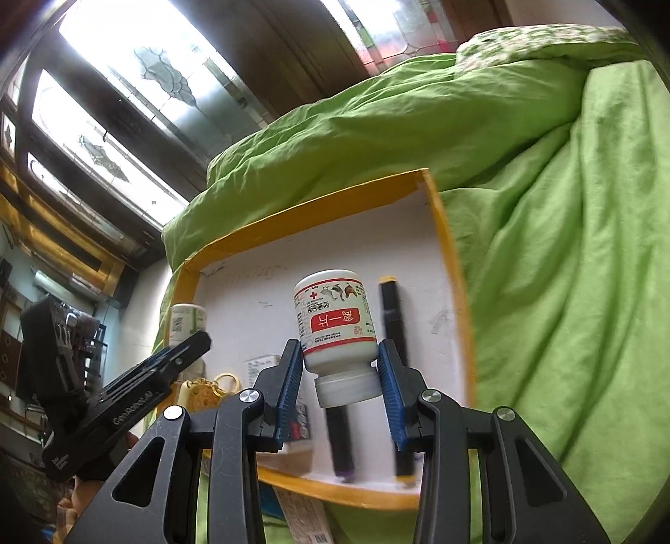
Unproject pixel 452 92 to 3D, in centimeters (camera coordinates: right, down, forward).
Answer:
(10.4, -17.3, 16.8)

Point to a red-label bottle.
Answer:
(336, 323)

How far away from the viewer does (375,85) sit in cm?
29.4

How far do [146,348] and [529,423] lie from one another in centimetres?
197.4

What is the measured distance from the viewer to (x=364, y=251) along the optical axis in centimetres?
21.7

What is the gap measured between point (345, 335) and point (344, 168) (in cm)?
21.1

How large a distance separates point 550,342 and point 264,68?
41.06 inches

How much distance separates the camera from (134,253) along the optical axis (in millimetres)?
1833

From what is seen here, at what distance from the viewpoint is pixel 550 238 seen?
129 millimetres

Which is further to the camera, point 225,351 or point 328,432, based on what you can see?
point 225,351

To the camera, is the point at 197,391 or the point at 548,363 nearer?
the point at 548,363

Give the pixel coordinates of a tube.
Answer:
(301, 518)

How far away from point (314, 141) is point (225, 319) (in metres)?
0.222

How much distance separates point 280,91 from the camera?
74.5 cm

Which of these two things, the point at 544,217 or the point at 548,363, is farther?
the point at 544,217

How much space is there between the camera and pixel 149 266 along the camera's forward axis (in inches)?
77.04

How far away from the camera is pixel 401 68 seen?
11.12 inches

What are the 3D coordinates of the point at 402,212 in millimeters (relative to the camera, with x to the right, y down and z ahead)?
(56, -61, 209)

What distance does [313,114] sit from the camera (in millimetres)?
392
